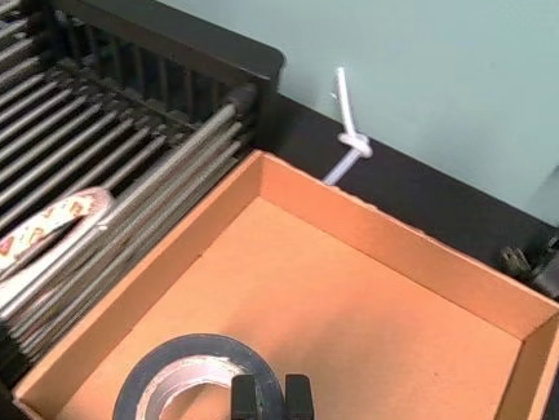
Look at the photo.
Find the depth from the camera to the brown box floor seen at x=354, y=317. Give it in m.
approx. 0.299 metres
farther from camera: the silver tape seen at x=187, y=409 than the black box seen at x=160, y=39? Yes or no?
no
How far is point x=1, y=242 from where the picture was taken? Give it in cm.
approx. 28.9 centimetres
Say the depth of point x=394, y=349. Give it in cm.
approx. 28.7 centimetres
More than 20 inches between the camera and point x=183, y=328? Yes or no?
no
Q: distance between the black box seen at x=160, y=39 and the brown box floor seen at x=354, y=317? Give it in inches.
approx. 8.3 inches
